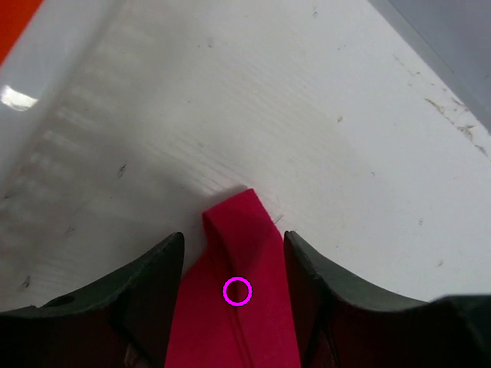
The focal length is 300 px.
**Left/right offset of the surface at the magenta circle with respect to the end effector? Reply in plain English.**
With respect to the gripper tips, the lateral displacement of the surface at the magenta circle is 0.1cm right.

